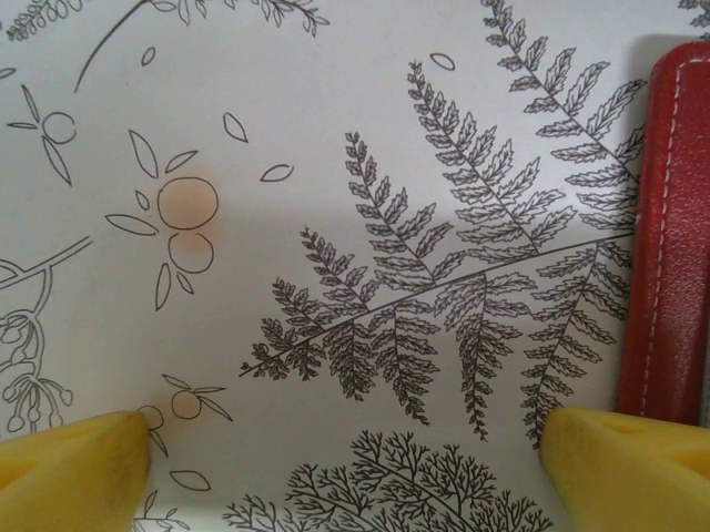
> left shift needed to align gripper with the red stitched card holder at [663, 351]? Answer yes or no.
no
